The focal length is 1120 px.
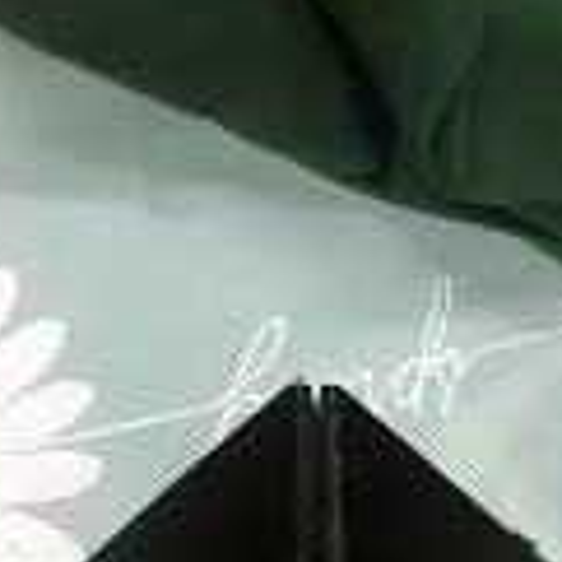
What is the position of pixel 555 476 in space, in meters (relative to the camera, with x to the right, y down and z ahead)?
(0.097, 0.069, 0.394)

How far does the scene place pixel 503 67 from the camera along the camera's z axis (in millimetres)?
357

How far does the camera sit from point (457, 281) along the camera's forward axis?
0.370 metres

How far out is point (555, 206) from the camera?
0.375 m

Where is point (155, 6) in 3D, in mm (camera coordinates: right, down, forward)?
(-34, -74, 301)

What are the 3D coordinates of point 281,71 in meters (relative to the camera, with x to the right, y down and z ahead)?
(0.000, -0.061, 0.322)

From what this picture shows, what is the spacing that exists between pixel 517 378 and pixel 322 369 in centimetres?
7.9

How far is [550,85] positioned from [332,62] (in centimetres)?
8.3

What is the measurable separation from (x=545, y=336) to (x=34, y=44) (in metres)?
0.201

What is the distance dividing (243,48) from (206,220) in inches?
1.98

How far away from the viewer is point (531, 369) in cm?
38.7

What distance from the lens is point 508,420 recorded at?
1.255ft

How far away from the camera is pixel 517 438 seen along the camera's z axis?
385 millimetres

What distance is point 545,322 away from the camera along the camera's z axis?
1.277 ft

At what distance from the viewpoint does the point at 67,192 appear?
304 mm

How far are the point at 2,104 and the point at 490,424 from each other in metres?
0.192

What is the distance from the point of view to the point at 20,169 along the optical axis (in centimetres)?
29.8

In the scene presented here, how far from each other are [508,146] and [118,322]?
5.44 inches
